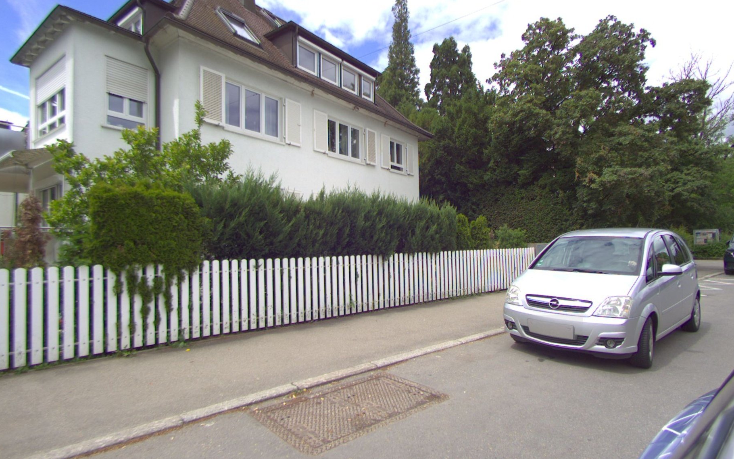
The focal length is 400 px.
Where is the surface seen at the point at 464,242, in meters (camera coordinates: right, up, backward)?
(2.36, -0.30, -9.80)

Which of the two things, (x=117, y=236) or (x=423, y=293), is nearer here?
(x=117, y=236)

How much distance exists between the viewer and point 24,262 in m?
4.32

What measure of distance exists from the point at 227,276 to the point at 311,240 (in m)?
1.45

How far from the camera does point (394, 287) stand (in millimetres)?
8259

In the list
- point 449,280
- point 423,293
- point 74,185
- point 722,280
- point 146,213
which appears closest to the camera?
point 146,213

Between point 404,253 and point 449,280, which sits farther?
point 449,280

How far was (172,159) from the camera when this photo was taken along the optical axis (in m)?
7.27

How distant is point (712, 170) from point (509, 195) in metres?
16.5

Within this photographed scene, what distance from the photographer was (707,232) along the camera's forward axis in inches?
1048

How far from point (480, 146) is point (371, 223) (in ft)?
48.0

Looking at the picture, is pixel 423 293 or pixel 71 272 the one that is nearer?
pixel 71 272

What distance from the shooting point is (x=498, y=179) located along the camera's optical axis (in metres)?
19.9

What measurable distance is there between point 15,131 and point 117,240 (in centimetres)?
950

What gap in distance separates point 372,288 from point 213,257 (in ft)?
10.8

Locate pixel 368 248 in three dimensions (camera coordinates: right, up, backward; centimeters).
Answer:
(3, -35, -755)

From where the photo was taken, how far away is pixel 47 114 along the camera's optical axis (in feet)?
34.3

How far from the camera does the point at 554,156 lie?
20.1m

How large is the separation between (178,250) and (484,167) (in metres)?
17.9

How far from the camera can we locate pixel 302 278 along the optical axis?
270 inches

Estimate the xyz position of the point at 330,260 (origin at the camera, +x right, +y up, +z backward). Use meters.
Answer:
(-0.62, -0.52, -6.93)

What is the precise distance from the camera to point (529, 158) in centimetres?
1871

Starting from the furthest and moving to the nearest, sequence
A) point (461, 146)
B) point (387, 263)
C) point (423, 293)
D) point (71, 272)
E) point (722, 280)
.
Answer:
point (461, 146) → point (722, 280) → point (423, 293) → point (387, 263) → point (71, 272)
